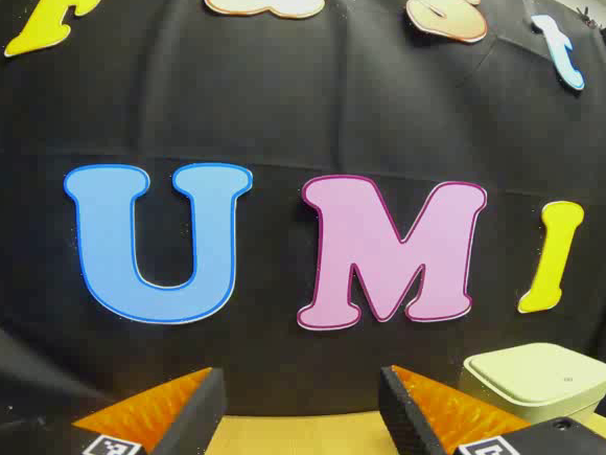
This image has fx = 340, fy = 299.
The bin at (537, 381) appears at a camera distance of 12.4 inches.
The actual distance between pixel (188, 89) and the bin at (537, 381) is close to 28.9 inches.
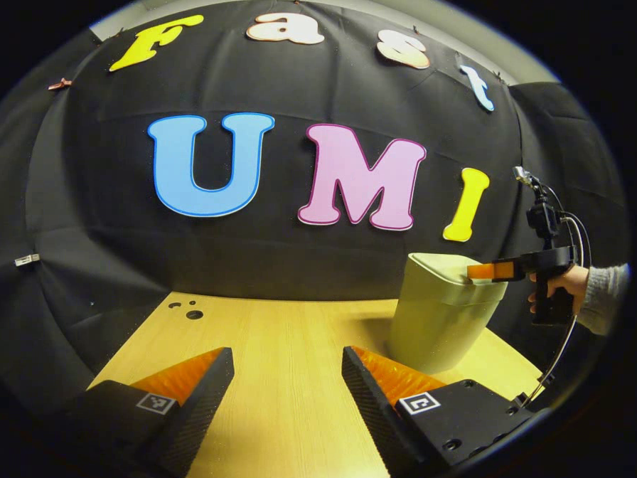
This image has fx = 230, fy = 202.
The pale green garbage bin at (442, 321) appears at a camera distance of 14.0 inches.
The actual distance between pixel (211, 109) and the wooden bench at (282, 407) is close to 29.7 inches.
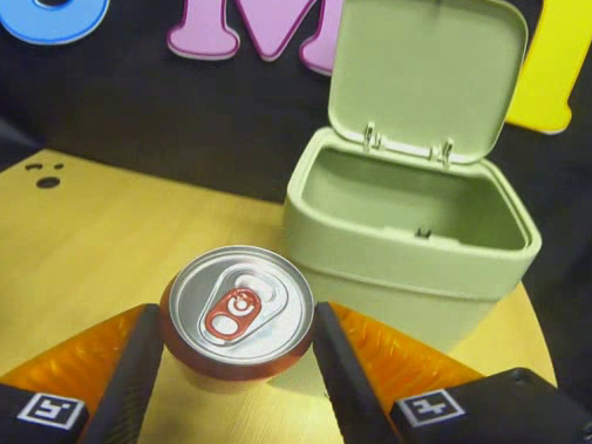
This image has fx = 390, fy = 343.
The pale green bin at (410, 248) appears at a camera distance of 9.4 inches.
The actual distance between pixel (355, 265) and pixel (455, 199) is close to 9.1 inches.
